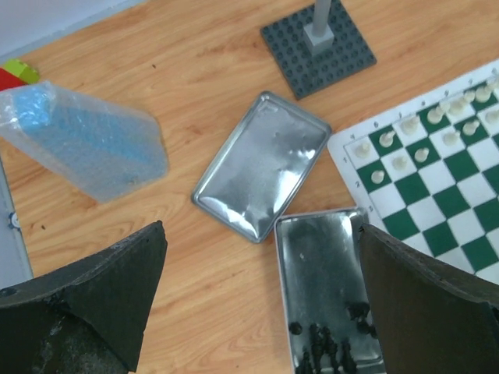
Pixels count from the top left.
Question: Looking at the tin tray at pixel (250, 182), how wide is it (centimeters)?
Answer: About 12.3 cm across.

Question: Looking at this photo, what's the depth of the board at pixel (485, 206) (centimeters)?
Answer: It's about 43.7 cm away.

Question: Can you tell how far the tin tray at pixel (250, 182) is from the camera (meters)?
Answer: Around 0.469 m.

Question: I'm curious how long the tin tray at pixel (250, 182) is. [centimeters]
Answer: About 19.2 cm, I think.

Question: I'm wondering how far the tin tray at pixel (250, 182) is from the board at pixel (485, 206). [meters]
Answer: 0.311 m

